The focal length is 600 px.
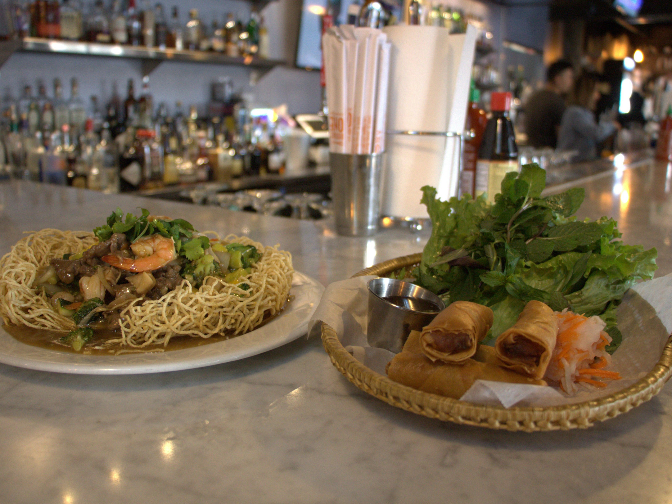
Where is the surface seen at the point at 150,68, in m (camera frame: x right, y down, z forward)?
(-1.05, -1.04, 3.37)

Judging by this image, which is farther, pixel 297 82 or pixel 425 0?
pixel 425 0

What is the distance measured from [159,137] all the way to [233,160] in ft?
1.47

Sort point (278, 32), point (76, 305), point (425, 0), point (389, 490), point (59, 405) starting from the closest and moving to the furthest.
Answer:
point (389, 490) < point (59, 405) < point (76, 305) < point (278, 32) < point (425, 0)

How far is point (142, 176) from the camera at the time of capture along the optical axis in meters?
2.96

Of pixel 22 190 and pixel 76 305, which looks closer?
pixel 76 305

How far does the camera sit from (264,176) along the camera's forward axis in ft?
11.9

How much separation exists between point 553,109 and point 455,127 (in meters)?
4.17

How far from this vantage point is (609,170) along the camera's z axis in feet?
9.96

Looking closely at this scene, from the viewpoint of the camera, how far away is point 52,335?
27.1 inches

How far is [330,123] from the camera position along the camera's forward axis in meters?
1.25

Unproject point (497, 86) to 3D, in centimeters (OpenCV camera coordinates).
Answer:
(162, -166, 604)

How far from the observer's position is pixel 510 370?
55 cm

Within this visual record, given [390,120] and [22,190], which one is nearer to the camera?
[390,120]

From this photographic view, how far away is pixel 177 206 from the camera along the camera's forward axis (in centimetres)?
169

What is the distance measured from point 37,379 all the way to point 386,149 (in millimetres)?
910

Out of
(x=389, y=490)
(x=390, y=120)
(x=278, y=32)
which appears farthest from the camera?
(x=278, y=32)

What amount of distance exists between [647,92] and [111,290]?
964cm

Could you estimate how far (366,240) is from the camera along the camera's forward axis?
1335 millimetres

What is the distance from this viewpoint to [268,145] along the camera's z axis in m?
3.81

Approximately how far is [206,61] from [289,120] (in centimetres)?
90

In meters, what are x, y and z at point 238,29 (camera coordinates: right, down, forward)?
(-0.60, -1.36, 3.65)

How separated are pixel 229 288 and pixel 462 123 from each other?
813mm
